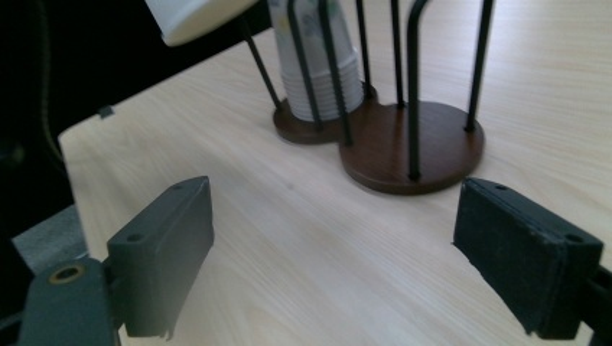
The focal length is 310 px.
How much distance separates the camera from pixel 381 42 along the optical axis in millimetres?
433

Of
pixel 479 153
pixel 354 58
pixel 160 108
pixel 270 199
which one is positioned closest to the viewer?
pixel 479 153

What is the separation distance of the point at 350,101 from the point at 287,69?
62mm

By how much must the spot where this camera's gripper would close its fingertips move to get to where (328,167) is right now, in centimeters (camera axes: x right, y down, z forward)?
(1.0, -1.0, 14.4)

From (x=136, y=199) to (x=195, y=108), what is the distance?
0.17 metres

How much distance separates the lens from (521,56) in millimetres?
314

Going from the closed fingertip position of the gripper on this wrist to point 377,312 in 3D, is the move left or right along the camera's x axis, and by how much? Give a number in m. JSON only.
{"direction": "right", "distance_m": 0.028}

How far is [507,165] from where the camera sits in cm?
21.2

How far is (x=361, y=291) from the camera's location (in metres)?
0.17

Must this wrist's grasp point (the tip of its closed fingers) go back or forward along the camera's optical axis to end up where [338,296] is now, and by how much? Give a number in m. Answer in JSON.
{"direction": "forward", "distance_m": 0.058}

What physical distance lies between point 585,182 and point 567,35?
0.747ft

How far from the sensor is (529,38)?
33.9 centimetres

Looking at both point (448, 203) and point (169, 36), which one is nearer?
point (169, 36)

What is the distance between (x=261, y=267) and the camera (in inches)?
7.78

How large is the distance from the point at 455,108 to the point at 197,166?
0.24m

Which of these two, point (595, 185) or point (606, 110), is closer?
point (595, 185)

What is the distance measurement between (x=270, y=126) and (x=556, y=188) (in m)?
0.24

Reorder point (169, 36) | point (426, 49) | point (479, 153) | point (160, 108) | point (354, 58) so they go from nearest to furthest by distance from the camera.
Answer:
point (169, 36)
point (479, 153)
point (354, 58)
point (426, 49)
point (160, 108)

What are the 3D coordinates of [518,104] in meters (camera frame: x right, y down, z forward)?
(0.177, -0.057, 0.258)

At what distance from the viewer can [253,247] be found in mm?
212

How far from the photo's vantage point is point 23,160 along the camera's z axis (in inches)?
14.12

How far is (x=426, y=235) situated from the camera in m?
0.19

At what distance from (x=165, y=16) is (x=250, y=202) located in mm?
138

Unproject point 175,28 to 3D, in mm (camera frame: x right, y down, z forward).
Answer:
(-67, -75, 162)

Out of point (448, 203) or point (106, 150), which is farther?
point (106, 150)

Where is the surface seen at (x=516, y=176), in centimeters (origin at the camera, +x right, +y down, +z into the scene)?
(13.7, 0.3, 20.3)

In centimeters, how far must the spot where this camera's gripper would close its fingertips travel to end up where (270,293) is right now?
9.9
